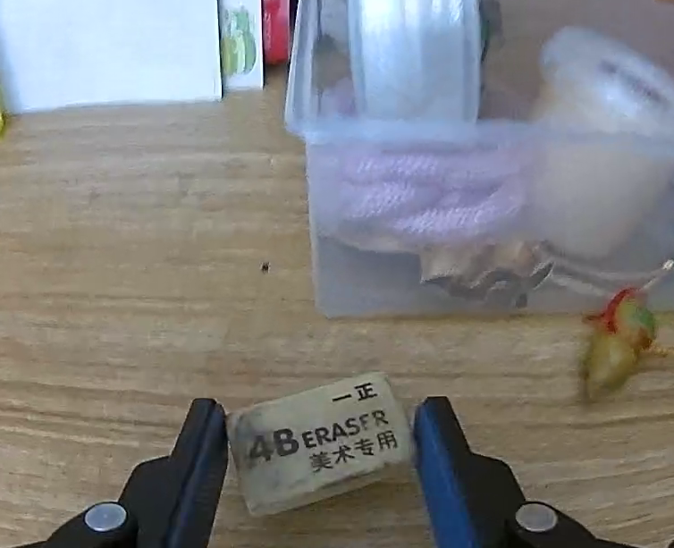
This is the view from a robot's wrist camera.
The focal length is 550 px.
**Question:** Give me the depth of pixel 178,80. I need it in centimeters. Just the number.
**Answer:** 26.7

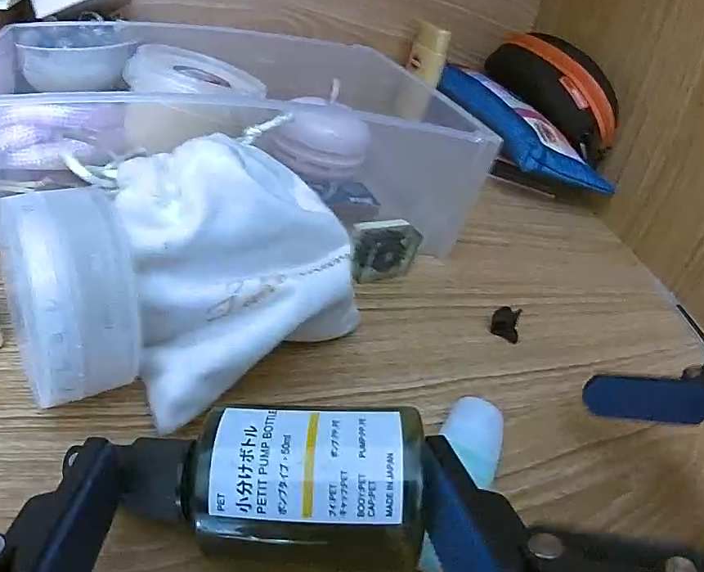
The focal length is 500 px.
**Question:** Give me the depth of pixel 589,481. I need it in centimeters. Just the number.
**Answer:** 18.5

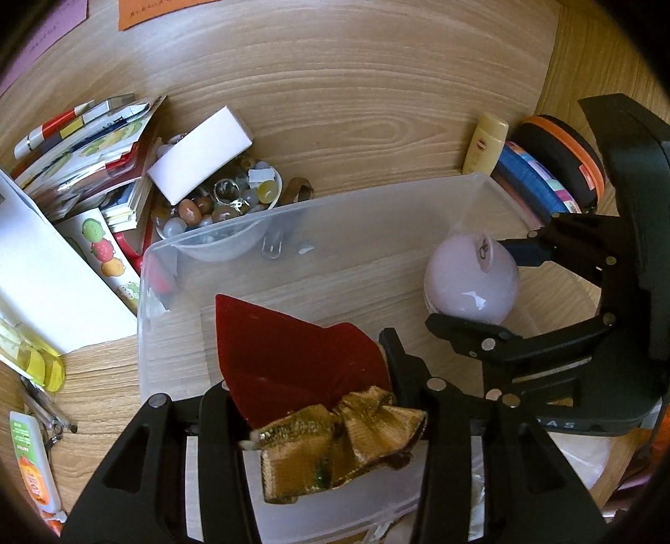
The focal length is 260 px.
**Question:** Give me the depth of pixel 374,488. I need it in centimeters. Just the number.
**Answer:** 11.4

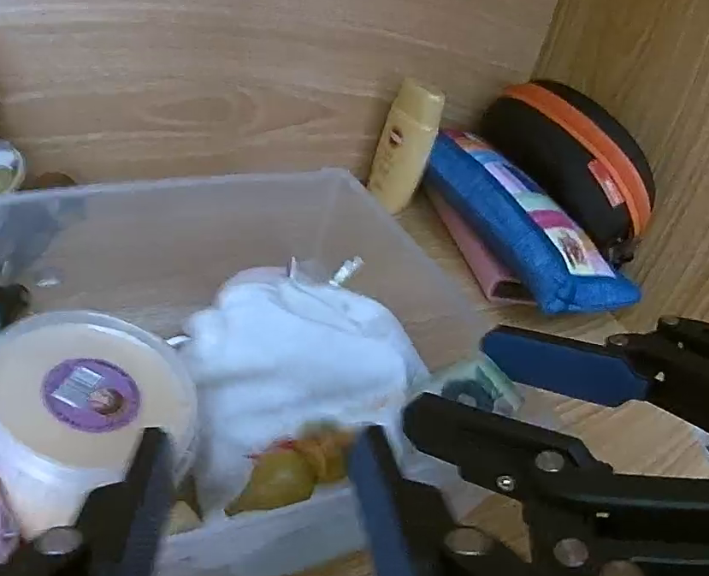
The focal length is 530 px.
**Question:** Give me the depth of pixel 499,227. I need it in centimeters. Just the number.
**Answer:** 33.8

